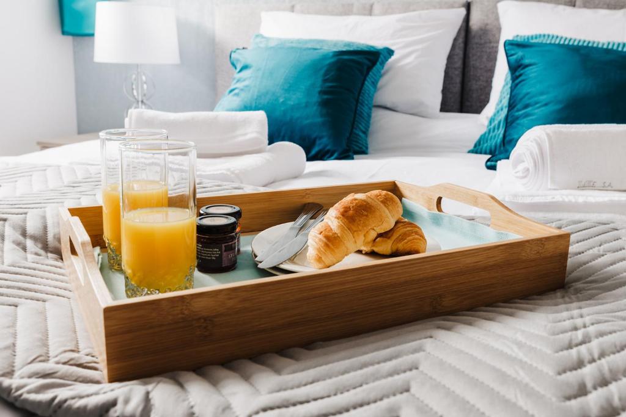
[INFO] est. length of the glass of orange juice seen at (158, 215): 5.9 inches
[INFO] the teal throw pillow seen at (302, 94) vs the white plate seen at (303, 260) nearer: the white plate
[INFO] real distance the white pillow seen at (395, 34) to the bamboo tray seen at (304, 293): 55.9 inches
